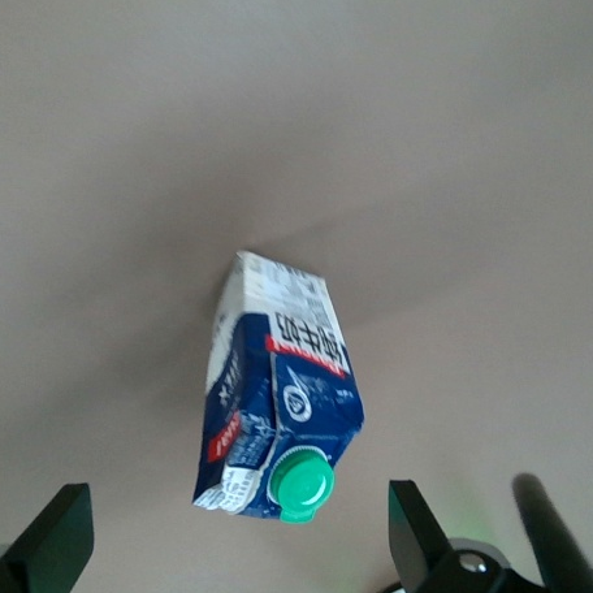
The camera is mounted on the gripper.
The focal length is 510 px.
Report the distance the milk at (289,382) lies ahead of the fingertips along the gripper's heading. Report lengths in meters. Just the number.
0.090
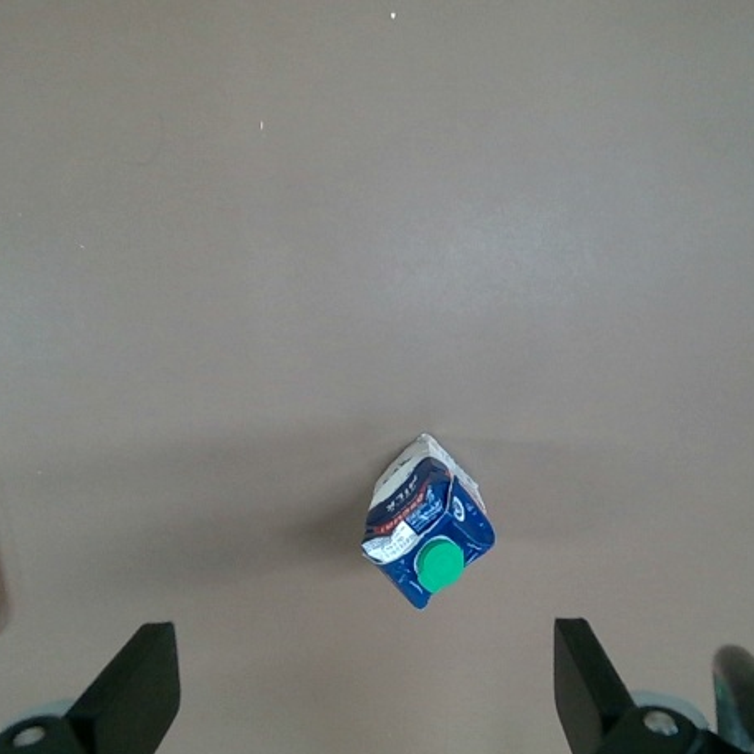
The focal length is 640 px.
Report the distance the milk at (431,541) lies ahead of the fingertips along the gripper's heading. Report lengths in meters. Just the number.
0.259
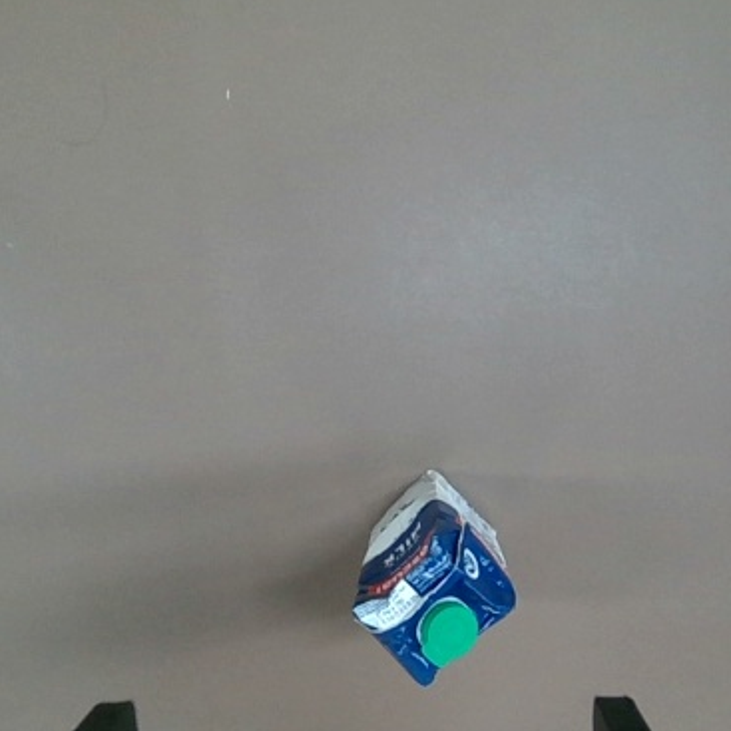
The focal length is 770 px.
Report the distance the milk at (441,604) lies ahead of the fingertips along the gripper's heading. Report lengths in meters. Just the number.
0.254
